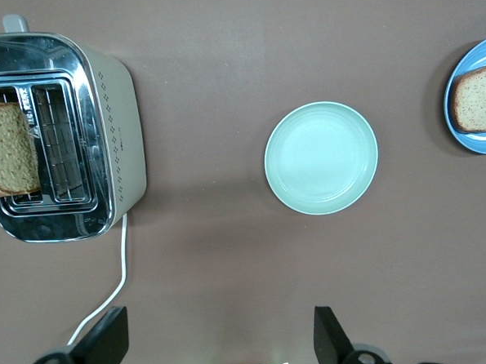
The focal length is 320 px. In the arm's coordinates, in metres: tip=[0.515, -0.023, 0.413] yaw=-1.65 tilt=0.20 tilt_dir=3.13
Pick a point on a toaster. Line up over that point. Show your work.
Toaster: pixel (73, 91)
Going straight down, the gripper lands at: (232, 162)
Error right in the image ≈ -0.177 m
Error up in the image ≈ 0.119 m
Image right, in the arm's axes = (cos(yaw), sin(yaw)) = (cos(-1.65), sin(-1.65)) = (-0.079, -0.997)
Image up, in the arm's axes = (-sin(yaw), cos(yaw)) = (0.997, -0.079)
Move = error right × image right + error up × image up = -0.177 × (-0.079, -0.997) + 0.119 × (0.997, -0.079) = (0.133, 0.167) m
Target = tip + move = (0.515, -0.023) + (0.133, 0.167) = (0.648, 0.144) m
Length of the move = √(0.133² + 0.167²) = 0.213 m
Lined up before moving (within 0.02 m)? 0.213 ≥ 0.02, so no
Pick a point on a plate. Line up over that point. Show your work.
Plate: pixel (322, 147)
Going straight down, the gripper lands at: (232, 162)
Error right in the image ≈ 0.160 m
Error up in the image ≈ 0.024 m
Image right, in the arm's axes = (cos(yaw), sin(yaw)) = (cos(-1.65), sin(-1.65)) = (-0.079, -0.997)
Image up, in the arm's axes = (-sin(yaw), cos(yaw)) = (0.997, -0.079)
Move = error right × image right + error up × image up = 0.160 × (-0.079, -0.997) + 0.024 × (0.997, -0.079) = (0.011, -0.161) m
Target = tip + move = (0.515, -0.023) + (0.011, -0.161) = (0.526, -0.184) m
Length of the move = √(0.011² + (-0.161)²) = 0.161 m
Lined up before moving (within 0.02 m)? 0.161 ≥ 0.02, so no
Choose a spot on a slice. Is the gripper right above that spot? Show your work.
Slice: pixel (7, 161)
Going straight down, the gripper lands at: (232, 162)
Error right in the image ≈ -0.254 m
Error up in the image ≈ 0.044 m
Image right, in the arm's axes = (cos(yaw), sin(yaw)) = (cos(-1.65), sin(-1.65)) = (-0.079, -0.997)
Image up, in the arm's axes = (-sin(yaw), cos(yaw)) = (0.997, -0.079)
Move = error right × image right + error up × image up = -0.254 × (-0.079, -0.997) + 0.044 × (0.997, -0.079) = (0.064, 0.250) m
Target = tip + move = (0.515, -0.023) + (0.064, 0.250) = (0.579, 0.227) m
Length of the move = √(0.064² + 0.250²) = 0.258 m
Lined up (within 0.02 m)? 0.258 ≥ 0.02, so no
